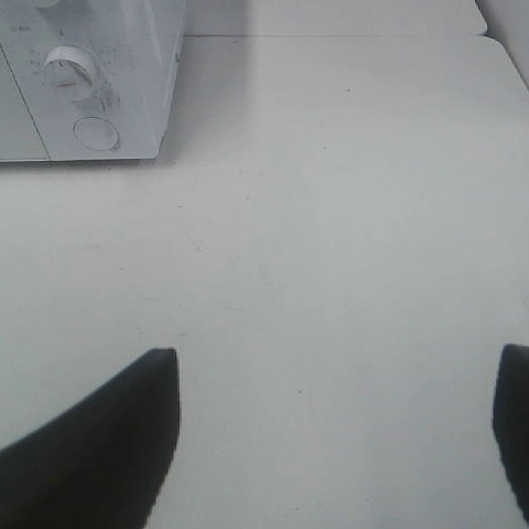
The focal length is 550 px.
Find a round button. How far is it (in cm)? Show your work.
Pixel: (97, 132)
Edge pixels: (74, 133), (118, 133)
Apparent size = 118 - 74 = 44 px
Real size ≈ 3.6 cm
Depth = focal length * real size / apparent size = 550 * 3.6 / 44 = 45.0 cm
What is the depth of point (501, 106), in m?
0.614
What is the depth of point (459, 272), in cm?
45.4
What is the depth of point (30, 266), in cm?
43.7
